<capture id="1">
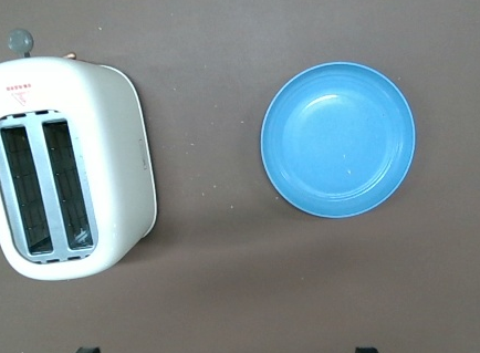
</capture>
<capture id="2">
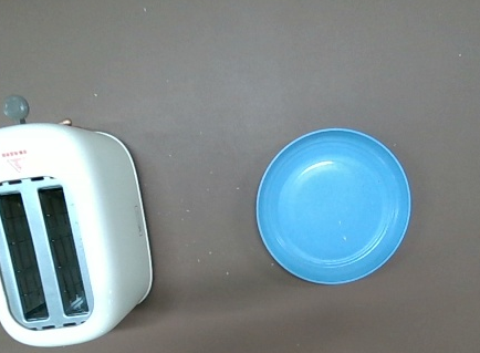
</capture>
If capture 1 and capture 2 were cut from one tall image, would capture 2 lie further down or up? up
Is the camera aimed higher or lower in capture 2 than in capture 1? higher
